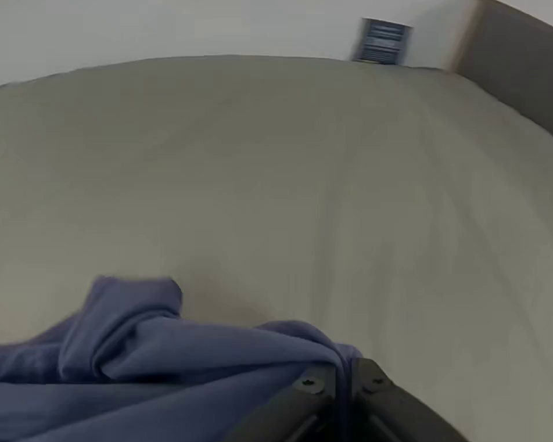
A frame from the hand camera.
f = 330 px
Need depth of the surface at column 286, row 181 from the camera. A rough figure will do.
43 centimeters.
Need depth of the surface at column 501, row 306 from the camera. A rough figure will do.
32 centimeters.
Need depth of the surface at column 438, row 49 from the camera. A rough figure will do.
96 centimeters.
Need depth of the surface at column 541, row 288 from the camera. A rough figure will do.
34 centimeters.
